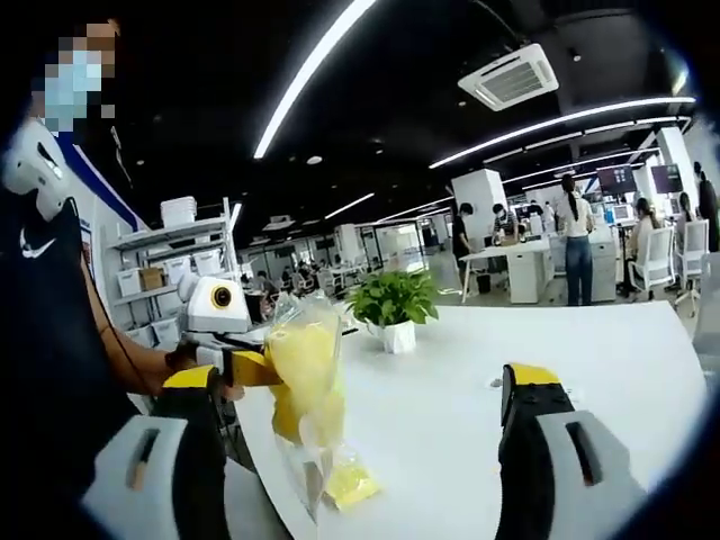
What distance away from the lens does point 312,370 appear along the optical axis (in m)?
0.129

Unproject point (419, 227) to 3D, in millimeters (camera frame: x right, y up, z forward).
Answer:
(1490, 1000, 5988)

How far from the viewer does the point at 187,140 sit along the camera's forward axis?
191.3 centimetres

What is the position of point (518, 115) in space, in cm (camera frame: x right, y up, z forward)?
(227.8, 220.1, 236.4)

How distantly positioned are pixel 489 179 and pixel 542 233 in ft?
5.675

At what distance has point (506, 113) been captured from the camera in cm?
236.2

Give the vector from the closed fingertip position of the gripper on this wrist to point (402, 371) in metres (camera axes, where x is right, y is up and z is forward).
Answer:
(0.127, -0.303, 0.616)

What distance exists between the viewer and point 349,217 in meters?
6.001

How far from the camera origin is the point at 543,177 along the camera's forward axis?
14.709 feet

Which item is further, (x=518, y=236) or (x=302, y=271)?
(x=302, y=271)

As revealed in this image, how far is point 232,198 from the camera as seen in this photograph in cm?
391.9

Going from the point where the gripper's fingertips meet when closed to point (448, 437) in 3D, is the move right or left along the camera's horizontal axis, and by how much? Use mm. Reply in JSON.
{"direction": "right", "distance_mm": 176}

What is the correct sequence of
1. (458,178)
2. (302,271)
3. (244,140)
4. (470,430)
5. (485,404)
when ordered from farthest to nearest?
(302,271), (458,178), (244,140), (485,404), (470,430)

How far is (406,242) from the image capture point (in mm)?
6049

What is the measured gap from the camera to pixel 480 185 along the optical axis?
15.658 ft

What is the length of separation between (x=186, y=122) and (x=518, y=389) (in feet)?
9.538

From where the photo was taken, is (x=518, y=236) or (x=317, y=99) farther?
(x=518, y=236)

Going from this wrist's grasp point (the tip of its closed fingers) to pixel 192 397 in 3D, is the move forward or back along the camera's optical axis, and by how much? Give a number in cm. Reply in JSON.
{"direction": "back", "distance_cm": 6.1}

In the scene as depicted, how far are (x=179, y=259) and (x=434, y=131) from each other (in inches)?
142.44

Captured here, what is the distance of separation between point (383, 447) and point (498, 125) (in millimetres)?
4006

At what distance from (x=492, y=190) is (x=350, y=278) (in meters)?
4.112

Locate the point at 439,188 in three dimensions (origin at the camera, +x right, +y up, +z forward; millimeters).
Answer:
(1983, 1990, 5613)

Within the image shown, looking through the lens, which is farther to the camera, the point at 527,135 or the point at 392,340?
the point at 527,135

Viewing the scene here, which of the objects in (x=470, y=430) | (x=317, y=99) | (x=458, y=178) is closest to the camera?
(x=470, y=430)

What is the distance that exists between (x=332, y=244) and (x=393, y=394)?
592.0cm

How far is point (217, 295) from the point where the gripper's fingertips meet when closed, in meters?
0.196

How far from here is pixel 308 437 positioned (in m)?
0.125
